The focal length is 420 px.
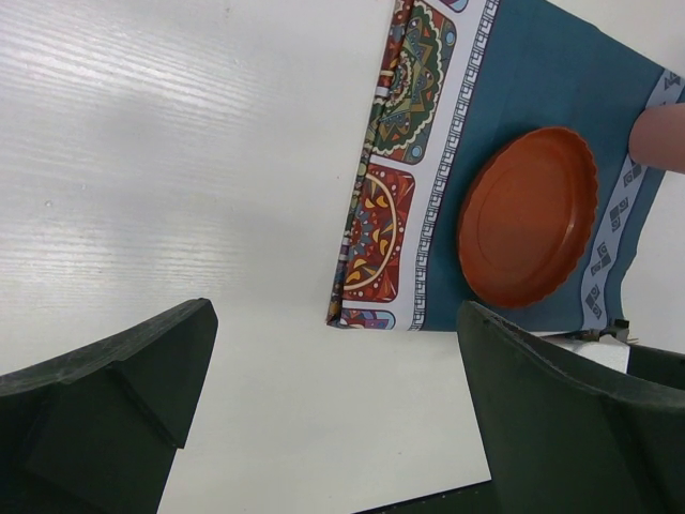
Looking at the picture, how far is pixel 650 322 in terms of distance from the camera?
587mm

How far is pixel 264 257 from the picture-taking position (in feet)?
1.020

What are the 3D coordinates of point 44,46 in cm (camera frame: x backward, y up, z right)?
(-22.0, 11.4, -16.1)

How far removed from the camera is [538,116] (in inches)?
14.89

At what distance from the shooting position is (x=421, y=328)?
373 mm

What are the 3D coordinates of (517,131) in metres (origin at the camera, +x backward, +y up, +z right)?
(-0.373, 0.116, 0.153)

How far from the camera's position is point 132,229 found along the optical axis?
26.6cm

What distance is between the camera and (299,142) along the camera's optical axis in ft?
0.967

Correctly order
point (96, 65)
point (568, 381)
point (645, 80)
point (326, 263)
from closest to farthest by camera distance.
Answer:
point (568, 381) < point (96, 65) < point (326, 263) < point (645, 80)

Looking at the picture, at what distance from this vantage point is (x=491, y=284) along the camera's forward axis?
0.408 metres

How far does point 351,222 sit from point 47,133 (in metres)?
0.201

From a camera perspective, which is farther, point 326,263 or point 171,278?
point 326,263

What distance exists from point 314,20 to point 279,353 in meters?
0.246

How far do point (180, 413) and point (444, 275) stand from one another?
29.6 centimetres

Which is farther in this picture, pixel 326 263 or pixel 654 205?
pixel 654 205

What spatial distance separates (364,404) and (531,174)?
270mm

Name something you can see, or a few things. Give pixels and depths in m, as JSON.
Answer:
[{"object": "teal placemat", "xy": [514, 96], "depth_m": 0.360}, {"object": "red-orange plate", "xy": [527, 214], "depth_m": 0.408}]

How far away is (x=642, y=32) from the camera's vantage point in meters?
0.405
